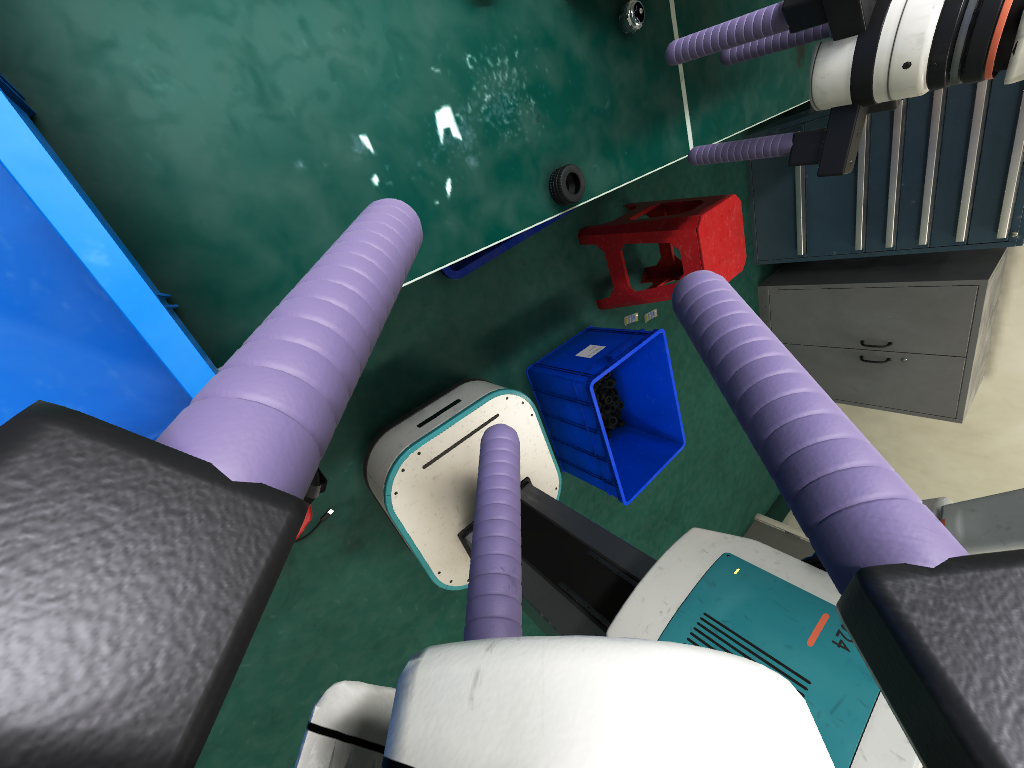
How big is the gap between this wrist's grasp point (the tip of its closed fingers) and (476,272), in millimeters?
1176

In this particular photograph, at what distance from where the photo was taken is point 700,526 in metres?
2.46

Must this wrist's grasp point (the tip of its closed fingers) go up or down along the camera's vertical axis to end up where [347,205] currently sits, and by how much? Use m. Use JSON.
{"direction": "up", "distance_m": 0.137}

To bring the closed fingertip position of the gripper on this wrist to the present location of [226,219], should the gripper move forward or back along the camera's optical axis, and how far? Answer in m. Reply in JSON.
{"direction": "forward", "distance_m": 0.158}

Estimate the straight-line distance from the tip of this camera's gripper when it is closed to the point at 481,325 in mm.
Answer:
1181

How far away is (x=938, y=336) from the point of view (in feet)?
6.04

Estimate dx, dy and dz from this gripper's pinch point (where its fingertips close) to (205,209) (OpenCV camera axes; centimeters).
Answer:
(-23.4, -10.9, 15.0)

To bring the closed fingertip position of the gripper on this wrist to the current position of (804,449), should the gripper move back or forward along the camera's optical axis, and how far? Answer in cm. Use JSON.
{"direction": "back", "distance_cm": 7.0}

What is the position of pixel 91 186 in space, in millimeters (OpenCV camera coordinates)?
(-275, -129, 255)

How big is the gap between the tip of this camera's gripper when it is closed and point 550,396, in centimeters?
127.1

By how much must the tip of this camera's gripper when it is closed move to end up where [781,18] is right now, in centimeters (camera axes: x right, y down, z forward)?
(17.5, -22.7, 12.5)

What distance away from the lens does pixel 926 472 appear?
101.89 inches

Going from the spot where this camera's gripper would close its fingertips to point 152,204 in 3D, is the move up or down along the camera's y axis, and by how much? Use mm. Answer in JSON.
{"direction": "up", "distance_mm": 105}

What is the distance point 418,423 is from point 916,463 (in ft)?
11.02

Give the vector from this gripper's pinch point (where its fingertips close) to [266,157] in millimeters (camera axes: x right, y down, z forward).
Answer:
(-199, -157, 166)

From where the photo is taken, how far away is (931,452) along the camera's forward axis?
250.8 cm

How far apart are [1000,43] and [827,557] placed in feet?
1.17

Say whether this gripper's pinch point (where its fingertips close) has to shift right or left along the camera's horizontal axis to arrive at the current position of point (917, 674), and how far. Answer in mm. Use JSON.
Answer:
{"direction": "right", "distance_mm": 42}

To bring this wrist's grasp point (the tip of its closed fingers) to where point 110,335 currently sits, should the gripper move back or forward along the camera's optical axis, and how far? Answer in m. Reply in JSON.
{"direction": "forward", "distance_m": 0.130}

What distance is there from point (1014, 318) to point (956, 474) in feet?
3.55
